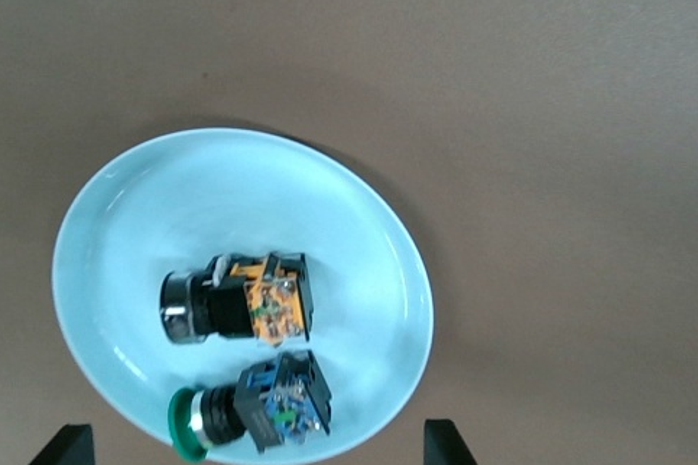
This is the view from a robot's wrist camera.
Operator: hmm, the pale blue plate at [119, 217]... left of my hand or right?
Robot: Left.
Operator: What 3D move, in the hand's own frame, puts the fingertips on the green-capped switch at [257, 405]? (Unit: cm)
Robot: Left 0.9 cm / down 3.6 cm / forward 10.5 cm.
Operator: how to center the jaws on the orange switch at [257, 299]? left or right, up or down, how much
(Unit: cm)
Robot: Left 0.8 cm / up 2.0 cm.
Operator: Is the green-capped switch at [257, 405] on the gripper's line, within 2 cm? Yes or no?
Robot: No.
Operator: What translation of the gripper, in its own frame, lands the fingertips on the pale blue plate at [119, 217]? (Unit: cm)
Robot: Left 7.7 cm / up 5.5 cm / forward 11.5 cm.
